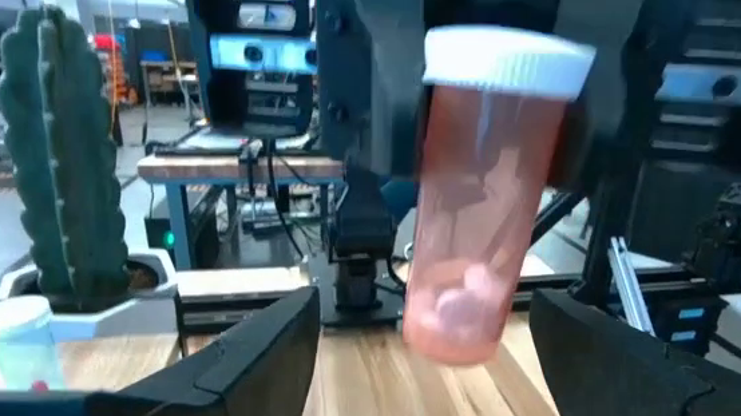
Which direction along each gripper axis, and how far, to get the fingertips on the white cap at (19, 315) in millimeters? Left by 195 millimeters, then down by 54 millimeters, then forward by 87 millimeters.
